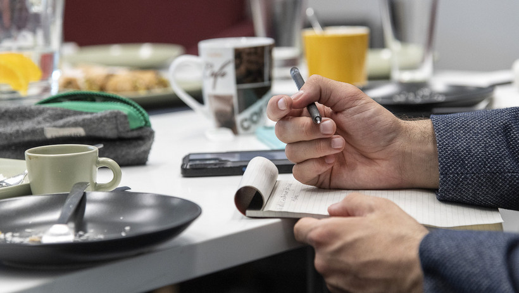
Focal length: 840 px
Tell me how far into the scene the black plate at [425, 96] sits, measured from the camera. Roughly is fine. 1027 mm.
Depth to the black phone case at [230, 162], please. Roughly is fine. 771 mm.
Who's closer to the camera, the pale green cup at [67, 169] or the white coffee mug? The pale green cup.
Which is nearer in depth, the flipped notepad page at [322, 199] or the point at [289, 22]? The flipped notepad page at [322, 199].
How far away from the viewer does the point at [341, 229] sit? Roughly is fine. 634 mm.
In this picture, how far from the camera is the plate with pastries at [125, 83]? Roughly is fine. 1104 mm.
